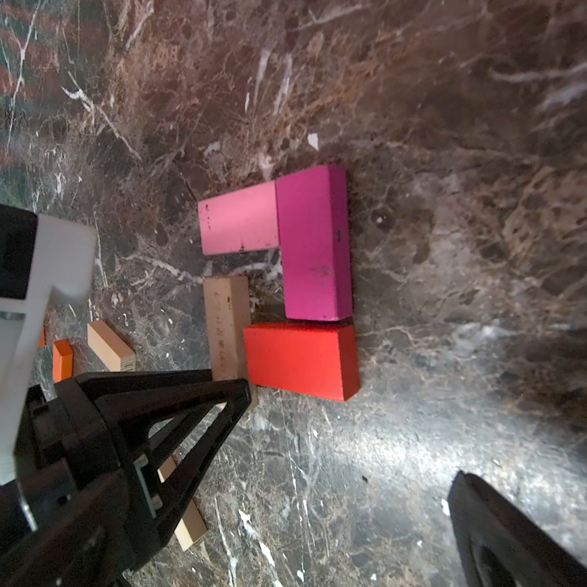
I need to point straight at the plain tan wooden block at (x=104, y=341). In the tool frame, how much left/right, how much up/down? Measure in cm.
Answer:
The gripper should go 17.3 centimeters to the left and 8.4 centimeters down.
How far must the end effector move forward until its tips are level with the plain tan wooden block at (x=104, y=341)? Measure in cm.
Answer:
20.2 centimeters forward.
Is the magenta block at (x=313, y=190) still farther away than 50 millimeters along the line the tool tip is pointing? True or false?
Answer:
True
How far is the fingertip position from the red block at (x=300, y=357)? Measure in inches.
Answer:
roughly 2.6 inches
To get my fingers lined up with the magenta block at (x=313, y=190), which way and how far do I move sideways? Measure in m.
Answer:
My estimate is 0.011 meters to the right.
